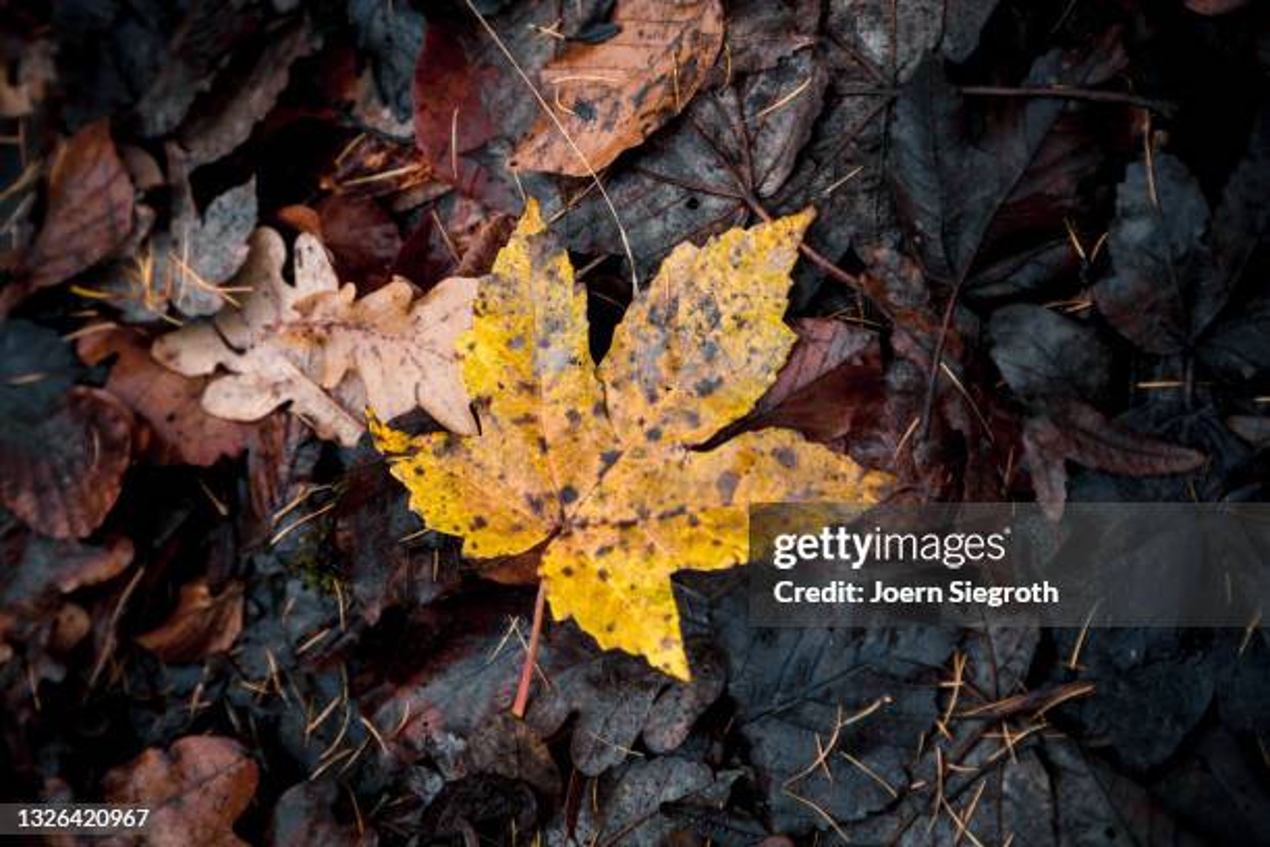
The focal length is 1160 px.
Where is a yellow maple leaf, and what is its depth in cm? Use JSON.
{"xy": [623, 430], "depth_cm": 27.6}
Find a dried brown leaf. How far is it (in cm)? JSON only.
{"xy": [328, 345], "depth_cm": 31.6}
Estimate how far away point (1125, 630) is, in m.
0.29
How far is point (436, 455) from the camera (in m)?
0.28
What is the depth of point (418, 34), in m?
0.31
